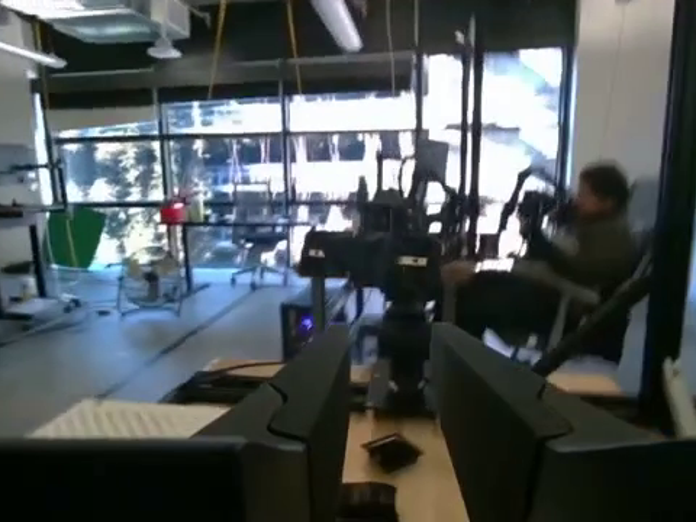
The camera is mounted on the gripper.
3D distance between the surface at (409, 97) and the surface at (503, 144) (meters) = 1.01
3D distance between the surface at (180, 318) and the surface at (229, 264) (meters) = 0.91
3D distance between the surface at (257, 60) and the surface at (521, 345) (meters) = 3.68
